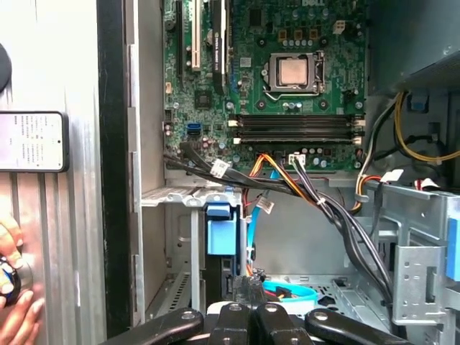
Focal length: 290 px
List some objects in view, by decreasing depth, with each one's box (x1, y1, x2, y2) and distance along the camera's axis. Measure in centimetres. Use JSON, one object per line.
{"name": "smartphone", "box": [0, 111, 70, 172], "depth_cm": 36.6}
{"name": "black power cable", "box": [372, 135, 433, 161], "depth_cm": 35.3}
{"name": "green motherboard", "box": [164, 0, 367, 171], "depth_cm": 34.6}
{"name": "black power cable", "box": [367, 100, 396, 155], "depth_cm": 33.3}

